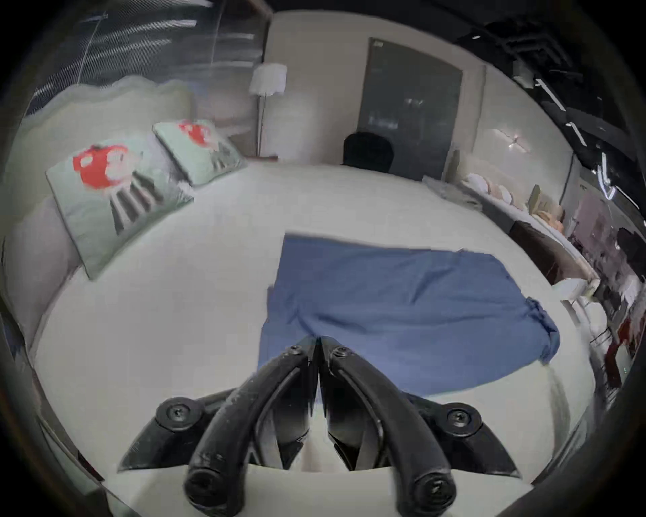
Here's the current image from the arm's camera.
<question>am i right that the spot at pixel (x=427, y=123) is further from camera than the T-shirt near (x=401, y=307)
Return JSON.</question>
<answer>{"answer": true}</answer>
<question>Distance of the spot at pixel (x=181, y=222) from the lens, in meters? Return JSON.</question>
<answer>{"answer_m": 0.404}</answer>
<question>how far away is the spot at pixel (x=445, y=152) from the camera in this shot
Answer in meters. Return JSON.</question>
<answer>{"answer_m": 2.205}</answer>
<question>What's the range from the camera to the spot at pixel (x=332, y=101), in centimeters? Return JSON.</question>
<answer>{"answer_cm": 192.3}</answer>
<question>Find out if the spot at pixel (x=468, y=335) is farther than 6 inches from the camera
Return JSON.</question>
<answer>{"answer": true}</answer>
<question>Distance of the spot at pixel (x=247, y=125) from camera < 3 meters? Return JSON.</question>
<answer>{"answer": true}</answer>
